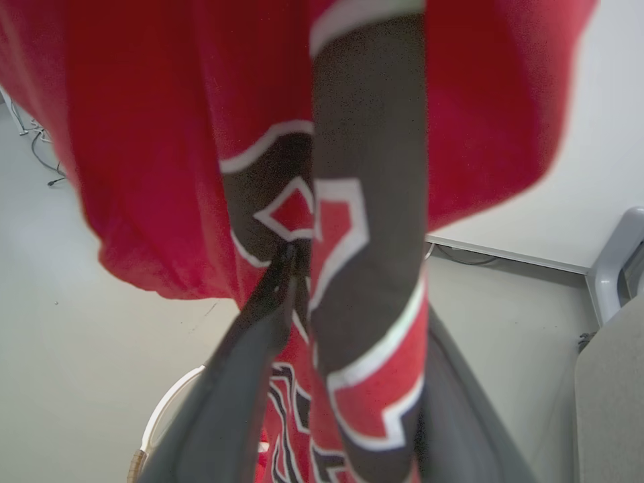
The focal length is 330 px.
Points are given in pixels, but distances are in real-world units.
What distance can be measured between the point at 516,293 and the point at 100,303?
3.109ft

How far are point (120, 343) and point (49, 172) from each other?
3.236 feet

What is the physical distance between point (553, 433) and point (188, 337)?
68.5 cm

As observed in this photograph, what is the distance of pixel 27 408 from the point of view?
593mm

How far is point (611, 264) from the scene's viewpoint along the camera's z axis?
605 mm

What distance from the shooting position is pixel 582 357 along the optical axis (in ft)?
1.441

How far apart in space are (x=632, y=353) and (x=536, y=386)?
0.263 meters

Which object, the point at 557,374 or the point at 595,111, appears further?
the point at 557,374

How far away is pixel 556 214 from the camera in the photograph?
597 mm

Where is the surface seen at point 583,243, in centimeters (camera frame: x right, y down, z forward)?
(51.8, 0.3, 61.0)

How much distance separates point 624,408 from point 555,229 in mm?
392

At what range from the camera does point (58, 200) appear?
1120 millimetres

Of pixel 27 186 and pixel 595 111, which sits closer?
pixel 595 111

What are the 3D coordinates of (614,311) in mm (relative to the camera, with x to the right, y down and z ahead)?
(547, 132, 567)

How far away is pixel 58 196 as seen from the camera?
114.0cm

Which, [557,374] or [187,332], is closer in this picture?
[557,374]

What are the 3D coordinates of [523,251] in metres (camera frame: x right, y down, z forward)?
(0.432, 0.021, 0.675)

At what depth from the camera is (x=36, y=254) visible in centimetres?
91.9

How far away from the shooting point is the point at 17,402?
60.4 centimetres

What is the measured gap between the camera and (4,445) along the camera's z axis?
1.787 ft

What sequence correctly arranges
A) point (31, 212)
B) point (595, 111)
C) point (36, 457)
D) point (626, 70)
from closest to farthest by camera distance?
point (626, 70), point (595, 111), point (36, 457), point (31, 212)

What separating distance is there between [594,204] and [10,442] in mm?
1103

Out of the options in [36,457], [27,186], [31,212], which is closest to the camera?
[36,457]
